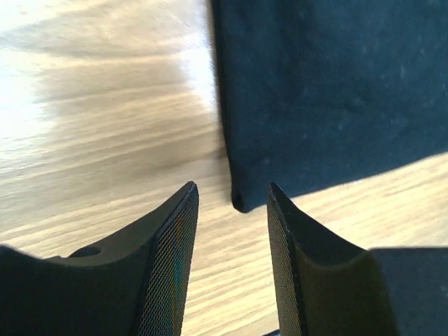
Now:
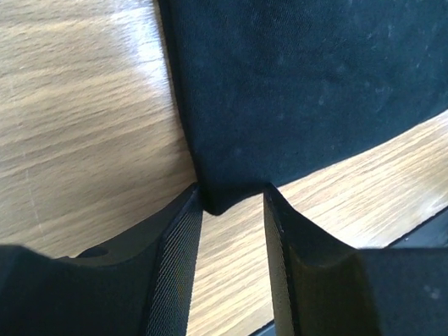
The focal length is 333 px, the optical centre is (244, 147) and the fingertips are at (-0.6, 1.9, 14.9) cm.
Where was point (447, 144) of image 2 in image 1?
out of view
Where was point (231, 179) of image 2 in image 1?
[259, 184]
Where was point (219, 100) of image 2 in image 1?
[254, 119]
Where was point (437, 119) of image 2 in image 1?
out of view
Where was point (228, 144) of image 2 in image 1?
[258, 155]
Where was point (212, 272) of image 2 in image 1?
[239, 266]
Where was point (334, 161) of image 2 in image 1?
[350, 179]
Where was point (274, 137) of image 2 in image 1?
[300, 153]
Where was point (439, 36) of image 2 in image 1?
out of view
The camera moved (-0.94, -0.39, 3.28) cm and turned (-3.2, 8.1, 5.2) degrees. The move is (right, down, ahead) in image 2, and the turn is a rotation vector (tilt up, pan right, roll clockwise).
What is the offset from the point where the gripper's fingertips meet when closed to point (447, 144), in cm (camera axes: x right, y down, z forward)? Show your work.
Same point in image 1: out of view, so can't triangulate
Depth ≈ 27.3 cm
Right of the camera ≈ 16.9 cm
Down from the camera ≈ -0.2 cm
From the fingertips = (right, down, depth) − fingertips = (16.9, -0.2, 27.3) − (-0.6, 1.9, 14.9) = (17.5, -2.1, 12.4) cm
Between the fingers? no
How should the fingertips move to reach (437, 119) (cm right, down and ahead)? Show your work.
Same point in image 1: out of view, so can't triangulate
Depth ≈ 24.4 cm
Right of the camera ≈ 14.3 cm
Down from the camera ≈ -2.0 cm
From the fingertips = (right, down, depth) − fingertips = (14.3, -2.0, 24.4) − (-0.6, 1.9, 14.9) = (14.9, -3.9, 9.5) cm
Between the fingers? no
